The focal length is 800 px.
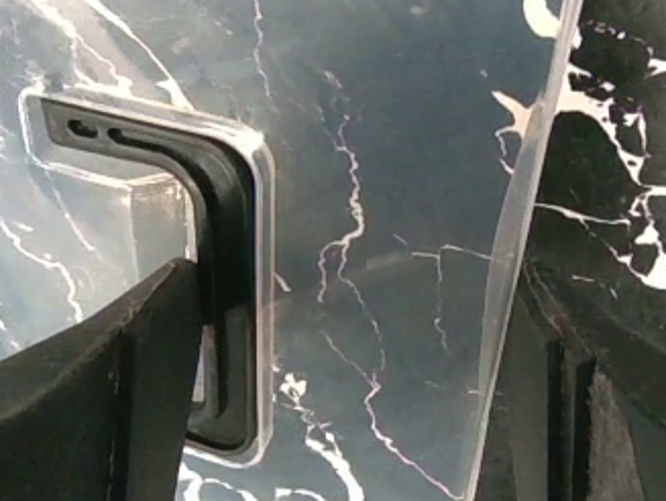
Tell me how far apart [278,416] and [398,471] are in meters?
0.034

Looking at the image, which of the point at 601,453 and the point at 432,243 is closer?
the point at 601,453

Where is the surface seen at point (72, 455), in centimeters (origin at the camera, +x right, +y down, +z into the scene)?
(-2.5, 2.0, 8.2)

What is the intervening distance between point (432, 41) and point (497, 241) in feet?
0.149

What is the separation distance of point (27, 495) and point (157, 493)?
44 millimetres

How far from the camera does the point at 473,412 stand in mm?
196

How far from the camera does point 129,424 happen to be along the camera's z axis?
10.0cm

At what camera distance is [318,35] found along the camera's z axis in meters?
0.155

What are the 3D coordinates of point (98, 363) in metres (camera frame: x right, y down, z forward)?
(-0.027, 0.013, 0.096)

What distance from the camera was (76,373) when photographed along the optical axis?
3.63 inches

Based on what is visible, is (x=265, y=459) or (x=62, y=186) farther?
(x=265, y=459)

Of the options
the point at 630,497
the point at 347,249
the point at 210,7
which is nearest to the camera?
the point at 630,497

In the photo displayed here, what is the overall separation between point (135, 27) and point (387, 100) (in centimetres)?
5.5

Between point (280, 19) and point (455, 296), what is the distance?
0.233 ft

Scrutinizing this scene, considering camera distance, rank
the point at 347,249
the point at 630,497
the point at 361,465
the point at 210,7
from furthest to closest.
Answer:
the point at 361,465, the point at 347,249, the point at 210,7, the point at 630,497

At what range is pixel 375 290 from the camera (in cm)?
18.4

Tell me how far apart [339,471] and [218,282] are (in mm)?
71

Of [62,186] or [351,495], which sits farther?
[351,495]

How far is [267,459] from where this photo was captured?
22.5 cm

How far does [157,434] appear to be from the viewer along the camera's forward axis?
0.112 metres

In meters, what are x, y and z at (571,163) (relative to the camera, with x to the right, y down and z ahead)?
(0.047, -0.017, 0.154)

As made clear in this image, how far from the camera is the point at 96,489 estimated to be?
0.294 feet

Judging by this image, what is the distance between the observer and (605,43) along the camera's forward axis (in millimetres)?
140
